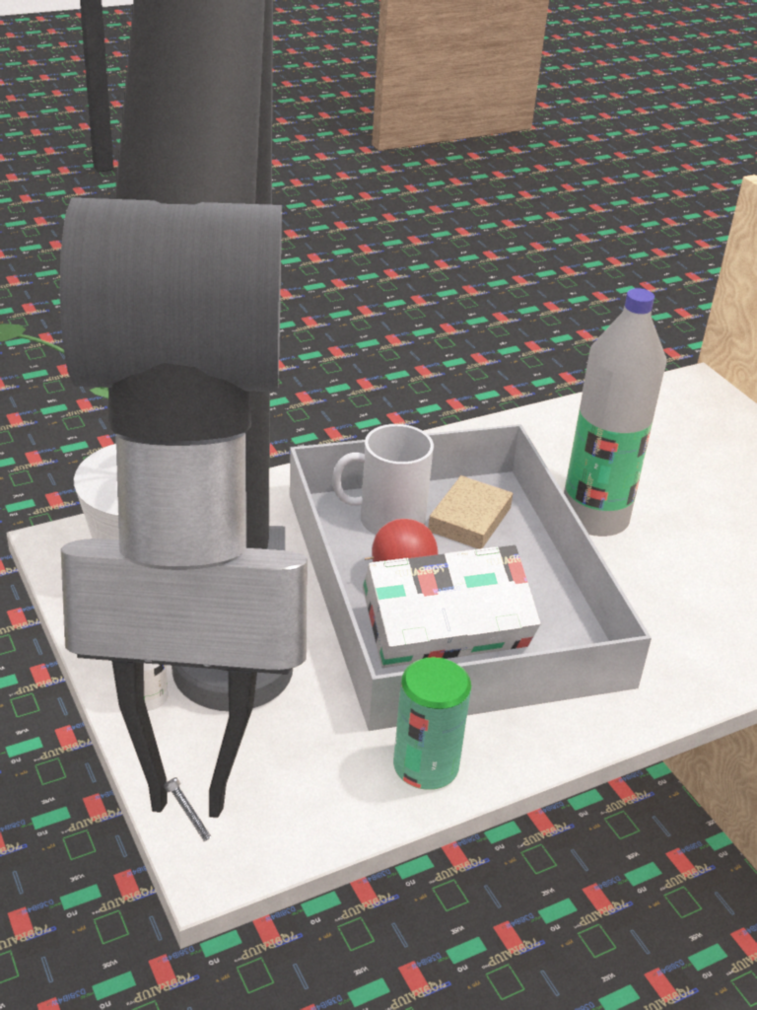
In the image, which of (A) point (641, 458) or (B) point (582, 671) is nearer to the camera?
(B) point (582, 671)

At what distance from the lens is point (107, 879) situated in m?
2.025

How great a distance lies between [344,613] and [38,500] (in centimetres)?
158.7

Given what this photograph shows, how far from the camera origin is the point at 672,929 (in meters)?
2.013

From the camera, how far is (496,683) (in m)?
1.308

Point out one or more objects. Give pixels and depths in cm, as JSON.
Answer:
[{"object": "bolt", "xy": [187, 808], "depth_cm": 74.3}, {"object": "box", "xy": [470, 512], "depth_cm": 155.4}]

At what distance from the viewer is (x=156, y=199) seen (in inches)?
25.57

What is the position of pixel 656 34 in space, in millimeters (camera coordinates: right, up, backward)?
(1226, 2072, -5628)

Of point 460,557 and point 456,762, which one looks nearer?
point 456,762

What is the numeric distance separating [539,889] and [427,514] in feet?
2.602

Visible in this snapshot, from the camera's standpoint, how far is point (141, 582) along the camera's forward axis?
69.5cm

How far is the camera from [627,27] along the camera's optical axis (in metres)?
5.682

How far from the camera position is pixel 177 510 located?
2.180 ft

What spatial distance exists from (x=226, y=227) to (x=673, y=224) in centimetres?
367.2

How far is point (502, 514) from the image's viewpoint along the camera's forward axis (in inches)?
62.01

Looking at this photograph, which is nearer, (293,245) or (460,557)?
(460,557)

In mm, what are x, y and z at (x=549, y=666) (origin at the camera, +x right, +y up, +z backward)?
(176, -166, -1313)

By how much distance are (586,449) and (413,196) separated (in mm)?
2776
